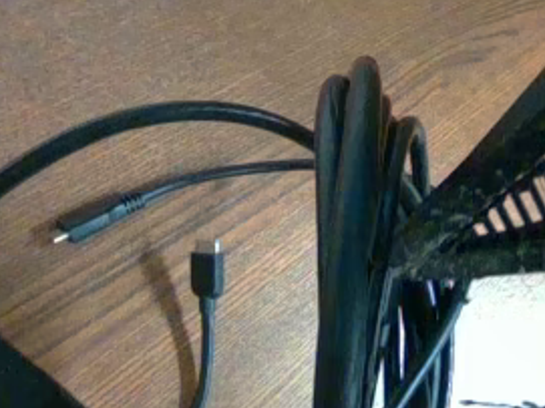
How much distance separates the camera from the spot at (310,181)? 14.4 inches
Tell me how far it is between the spot at (473,131) and the spot at (497,294). 4.5 inches
distance camera the spot at (143,99) 13.6 inches
